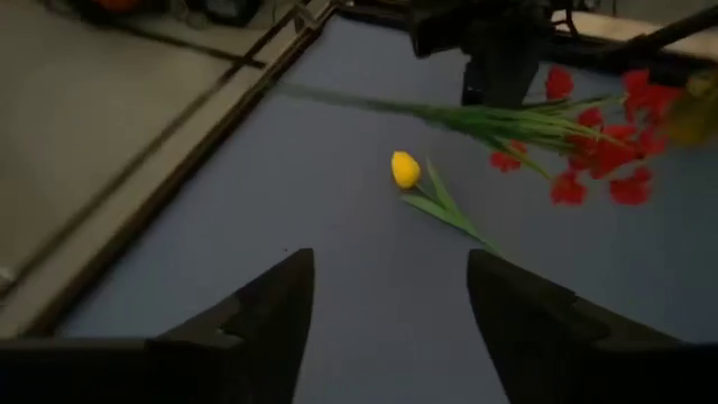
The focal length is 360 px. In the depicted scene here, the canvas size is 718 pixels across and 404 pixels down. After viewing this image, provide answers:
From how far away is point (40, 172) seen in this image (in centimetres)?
167.8

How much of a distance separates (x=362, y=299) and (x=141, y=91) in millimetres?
2142

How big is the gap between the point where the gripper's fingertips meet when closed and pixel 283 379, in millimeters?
46

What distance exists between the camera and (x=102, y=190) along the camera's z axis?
161.2cm

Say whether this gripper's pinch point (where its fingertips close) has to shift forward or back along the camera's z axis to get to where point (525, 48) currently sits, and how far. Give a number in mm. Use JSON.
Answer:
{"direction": "forward", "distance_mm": 169}

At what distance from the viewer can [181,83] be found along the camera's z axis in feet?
6.639

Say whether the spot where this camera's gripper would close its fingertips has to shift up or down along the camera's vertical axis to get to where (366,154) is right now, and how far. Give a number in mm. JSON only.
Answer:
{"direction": "up", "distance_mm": 92}

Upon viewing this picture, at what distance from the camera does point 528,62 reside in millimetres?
279

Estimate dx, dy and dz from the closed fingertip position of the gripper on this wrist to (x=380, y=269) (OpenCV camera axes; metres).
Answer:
(0.012, 0.055, 0.308)

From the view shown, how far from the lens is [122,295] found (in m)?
0.403

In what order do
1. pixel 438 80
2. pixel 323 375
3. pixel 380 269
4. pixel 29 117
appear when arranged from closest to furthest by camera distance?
pixel 323 375 < pixel 380 269 < pixel 438 80 < pixel 29 117

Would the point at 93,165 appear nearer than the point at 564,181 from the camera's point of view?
No

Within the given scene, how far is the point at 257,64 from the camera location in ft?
6.933

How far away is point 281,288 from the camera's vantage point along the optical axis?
7.6cm

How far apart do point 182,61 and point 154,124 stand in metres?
0.537

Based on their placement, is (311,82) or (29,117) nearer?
(311,82)

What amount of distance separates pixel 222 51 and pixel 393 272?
2.234m

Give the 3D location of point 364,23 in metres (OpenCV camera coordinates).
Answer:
(0.005, -0.365, 0.725)

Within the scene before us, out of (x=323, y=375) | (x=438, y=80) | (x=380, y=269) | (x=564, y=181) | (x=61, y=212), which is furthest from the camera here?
(x=61, y=212)

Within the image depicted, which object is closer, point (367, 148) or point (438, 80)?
point (367, 148)

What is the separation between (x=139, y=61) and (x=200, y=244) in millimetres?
2249

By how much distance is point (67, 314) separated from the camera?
39.1 centimetres

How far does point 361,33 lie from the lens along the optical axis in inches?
27.70

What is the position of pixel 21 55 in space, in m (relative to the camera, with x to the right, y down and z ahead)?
(-2.079, -0.917, 2.207)

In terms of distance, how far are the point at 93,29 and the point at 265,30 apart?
115.2 cm

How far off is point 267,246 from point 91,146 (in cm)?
183.1

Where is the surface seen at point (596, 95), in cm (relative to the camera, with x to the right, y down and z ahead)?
(38.4, -17.9, 58.9)
